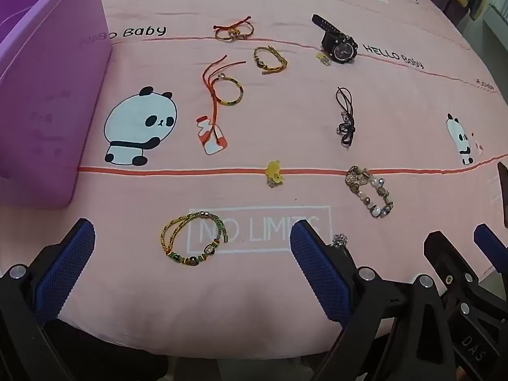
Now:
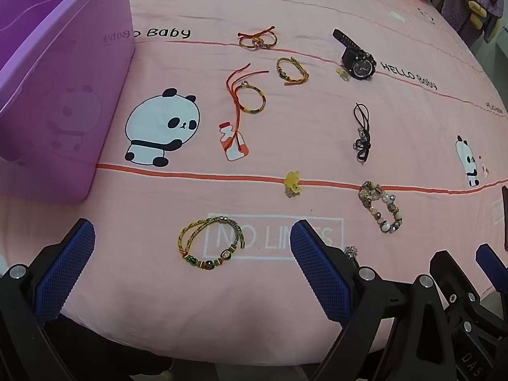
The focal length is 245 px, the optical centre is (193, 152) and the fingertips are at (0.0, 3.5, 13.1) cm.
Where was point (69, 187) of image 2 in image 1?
[53, 192]
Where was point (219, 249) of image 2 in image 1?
[202, 245]
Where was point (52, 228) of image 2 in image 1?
[40, 234]
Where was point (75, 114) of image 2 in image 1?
[55, 120]
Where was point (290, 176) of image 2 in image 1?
[271, 166]
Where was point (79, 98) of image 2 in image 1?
[58, 104]
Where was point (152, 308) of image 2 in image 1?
[139, 308]
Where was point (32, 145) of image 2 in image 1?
[11, 153]
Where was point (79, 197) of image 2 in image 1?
[64, 202]
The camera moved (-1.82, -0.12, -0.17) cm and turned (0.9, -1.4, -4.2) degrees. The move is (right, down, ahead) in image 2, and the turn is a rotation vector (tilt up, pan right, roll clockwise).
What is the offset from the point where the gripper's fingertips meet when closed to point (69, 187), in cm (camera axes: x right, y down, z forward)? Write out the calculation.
Match in image 1: (53, 192)
Lens distortion: too large to triangulate
Estimated depth ≈ 22.7 cm
Right of the camera ≈ -12.8 cm
Down from the camera ≈ 3.6 cm
From the fingertips = (right, down, depth) − fingertips = (-12.8, 3.6, 22.7) − (0.0, 3.5, 13.1) = (-12.8, 0.1, 9.6) cm
Is that point where the fingertips would close? no
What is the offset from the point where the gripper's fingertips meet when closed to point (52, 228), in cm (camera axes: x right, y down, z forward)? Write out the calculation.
Match in image 1: (40, 234)
Lens distortion: too large to triangulate
Estimated depth ≈ 24.7 cm
Right of the camera ≈ -16.8 cm
Down from the camera ≈ 9.1 cm
From the fingertips = (right, down, depth) − fingertips = (-16.8, 9.1, 24.7) − (0.0, 3.5, 13.1) = (-16.8, 5.6, 11.6) cm
Is that point where the fingertips would close? no
